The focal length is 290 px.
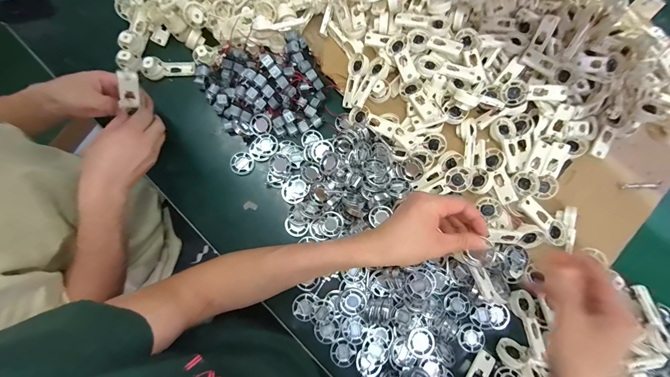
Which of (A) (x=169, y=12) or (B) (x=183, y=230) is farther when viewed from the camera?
(B) (x=183, y=230)

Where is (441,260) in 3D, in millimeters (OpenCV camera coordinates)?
(166, 112, 445)

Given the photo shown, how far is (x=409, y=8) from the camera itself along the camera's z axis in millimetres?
522

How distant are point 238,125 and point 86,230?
0.27 metres

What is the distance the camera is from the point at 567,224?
17.80 inches

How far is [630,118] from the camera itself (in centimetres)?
49.0

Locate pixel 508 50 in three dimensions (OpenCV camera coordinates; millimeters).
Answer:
(296, -236, 489)

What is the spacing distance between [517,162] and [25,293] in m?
0.69

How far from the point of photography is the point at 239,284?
1.273ft

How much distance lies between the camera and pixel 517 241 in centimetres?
44.6

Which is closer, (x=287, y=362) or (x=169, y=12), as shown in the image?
(x=287, y=362)

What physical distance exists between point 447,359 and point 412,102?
402 millimetres

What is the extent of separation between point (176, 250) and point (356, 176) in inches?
16.90

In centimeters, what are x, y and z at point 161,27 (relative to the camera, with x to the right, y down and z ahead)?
(-33.9, -31.4, 55.9)

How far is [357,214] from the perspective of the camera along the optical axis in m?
0.46

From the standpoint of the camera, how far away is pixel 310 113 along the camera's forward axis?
523 mm

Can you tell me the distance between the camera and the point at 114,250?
41.7 cm

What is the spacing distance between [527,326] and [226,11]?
0.75m

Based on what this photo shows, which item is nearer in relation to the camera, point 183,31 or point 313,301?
point 313,301

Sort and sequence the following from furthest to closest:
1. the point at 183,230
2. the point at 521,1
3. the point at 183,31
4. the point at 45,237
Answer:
the point at 183,230
the point at 183,31
the point at 521,1
the point at 45,237

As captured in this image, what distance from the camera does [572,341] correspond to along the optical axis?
0.29 m

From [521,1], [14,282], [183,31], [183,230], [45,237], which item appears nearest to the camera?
[14,282]

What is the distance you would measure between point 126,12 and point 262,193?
45.5 cm
